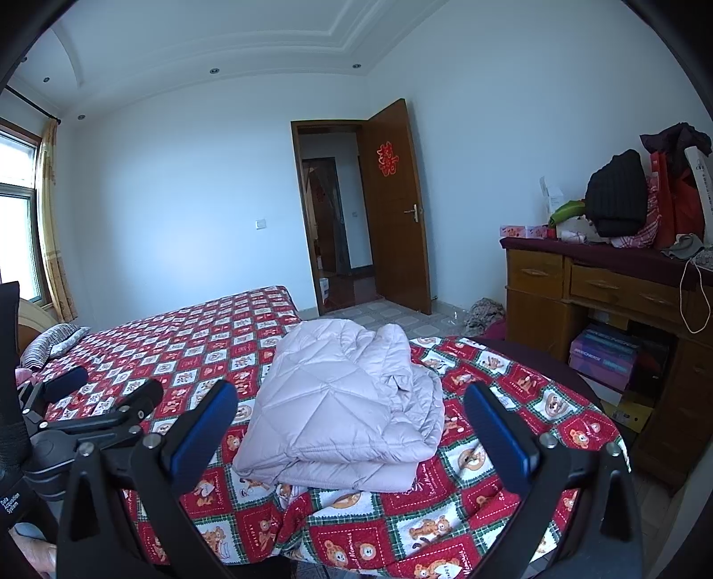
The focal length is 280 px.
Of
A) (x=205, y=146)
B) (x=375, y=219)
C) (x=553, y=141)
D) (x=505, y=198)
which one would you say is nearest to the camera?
(x=553, y=141)

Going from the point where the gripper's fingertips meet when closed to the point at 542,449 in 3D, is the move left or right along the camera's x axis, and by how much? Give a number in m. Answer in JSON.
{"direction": "right", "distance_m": 0.064}

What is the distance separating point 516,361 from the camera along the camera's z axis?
51.6 centimetres

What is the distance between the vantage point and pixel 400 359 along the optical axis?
41.9 cm

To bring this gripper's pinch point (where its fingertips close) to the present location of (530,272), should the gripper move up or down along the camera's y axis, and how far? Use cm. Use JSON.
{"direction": "up", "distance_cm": 16.6}

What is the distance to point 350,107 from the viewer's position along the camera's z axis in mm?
2552

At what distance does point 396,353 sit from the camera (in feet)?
1.417

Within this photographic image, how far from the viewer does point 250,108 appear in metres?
2.188

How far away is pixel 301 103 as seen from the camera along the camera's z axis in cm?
236.3

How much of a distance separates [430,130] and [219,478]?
8.348 feet

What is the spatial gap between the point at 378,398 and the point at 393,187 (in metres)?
2.535

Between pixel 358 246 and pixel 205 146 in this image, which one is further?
pixel 358 246

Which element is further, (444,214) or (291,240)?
(291,240)

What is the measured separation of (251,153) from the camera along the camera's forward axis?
233.9 centimetres

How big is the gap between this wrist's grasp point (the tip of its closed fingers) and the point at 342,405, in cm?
21.5

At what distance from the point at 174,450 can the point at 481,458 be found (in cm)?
38.6

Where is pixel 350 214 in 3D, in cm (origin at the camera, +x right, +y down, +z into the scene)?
(3.2, -156.4, 458.3)

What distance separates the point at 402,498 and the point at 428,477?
0.052m

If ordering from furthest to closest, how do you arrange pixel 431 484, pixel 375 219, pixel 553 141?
pixel 375 219 > pixel 553 141 > pixel 431 484

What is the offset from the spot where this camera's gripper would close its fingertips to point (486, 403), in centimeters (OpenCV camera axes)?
(5.6, 0.5, -3.1)

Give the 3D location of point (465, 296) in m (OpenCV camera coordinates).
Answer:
(0.986, -0.066, 2.171)

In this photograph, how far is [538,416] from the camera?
357 millimetres

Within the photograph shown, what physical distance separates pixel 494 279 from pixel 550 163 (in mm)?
953

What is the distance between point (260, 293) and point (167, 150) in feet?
6.535

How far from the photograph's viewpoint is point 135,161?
1860 millimetres

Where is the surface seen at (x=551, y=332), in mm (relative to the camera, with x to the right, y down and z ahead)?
(820, 114, 886)
